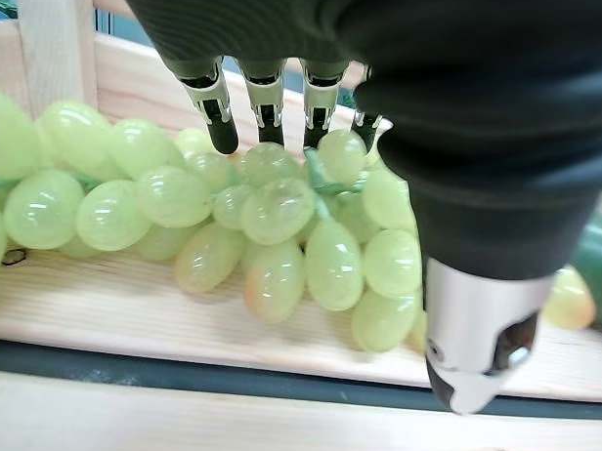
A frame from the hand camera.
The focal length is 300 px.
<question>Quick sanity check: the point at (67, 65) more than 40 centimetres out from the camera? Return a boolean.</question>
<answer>False</answer>
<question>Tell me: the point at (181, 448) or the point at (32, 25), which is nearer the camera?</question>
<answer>The point at (181, 448).</answer>
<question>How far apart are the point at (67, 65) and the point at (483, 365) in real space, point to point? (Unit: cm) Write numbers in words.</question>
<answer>Twenty-two centimetres.</answer>
